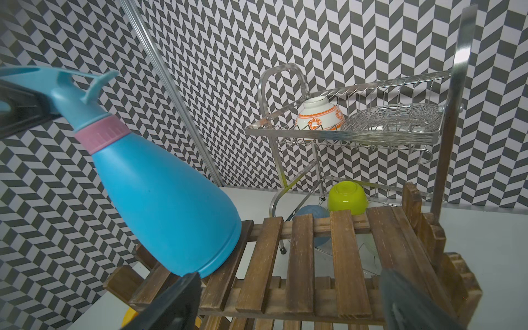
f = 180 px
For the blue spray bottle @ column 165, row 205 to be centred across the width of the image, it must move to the right.
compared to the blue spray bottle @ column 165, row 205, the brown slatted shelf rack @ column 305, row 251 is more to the right in this shot.
